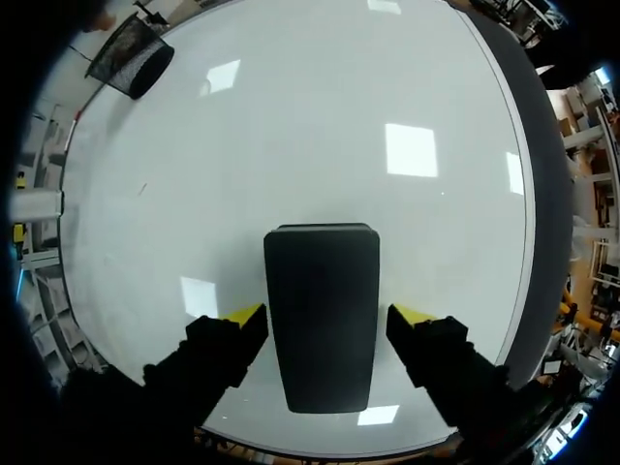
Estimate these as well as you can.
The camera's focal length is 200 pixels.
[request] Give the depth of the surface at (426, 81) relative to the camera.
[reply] The camera is 10.5cm from the surface at (426, 81).
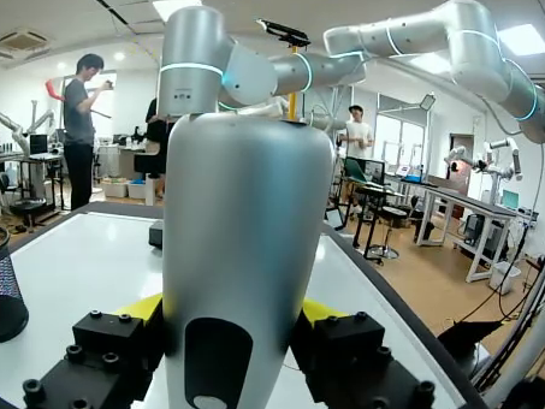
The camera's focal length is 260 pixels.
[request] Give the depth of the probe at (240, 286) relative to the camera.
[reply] The camera is 7.3cm from the probe at (240, 286).
